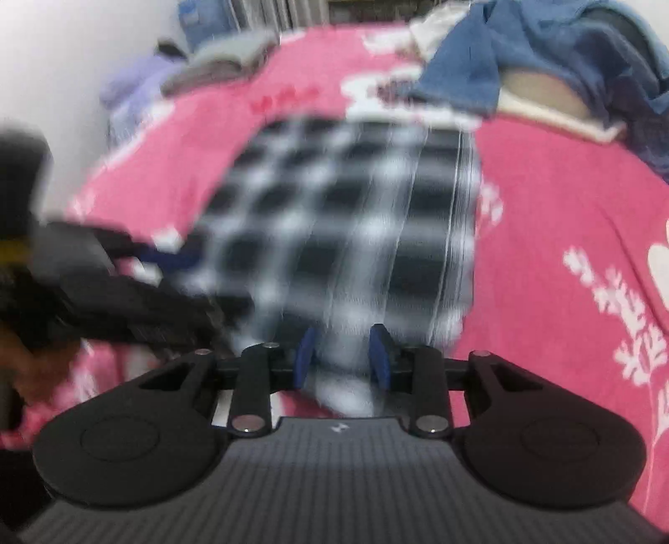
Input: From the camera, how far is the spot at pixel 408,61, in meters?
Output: Around 0.479 m.
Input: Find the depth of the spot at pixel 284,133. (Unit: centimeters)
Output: Around 30.3 cm.
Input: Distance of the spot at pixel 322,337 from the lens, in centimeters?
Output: Around 17.6 cm.
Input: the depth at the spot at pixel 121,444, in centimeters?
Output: Around 4.1 cm.
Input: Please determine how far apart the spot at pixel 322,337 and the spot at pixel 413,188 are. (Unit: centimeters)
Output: Around 11.6 cm.
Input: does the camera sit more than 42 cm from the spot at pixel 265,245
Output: No.
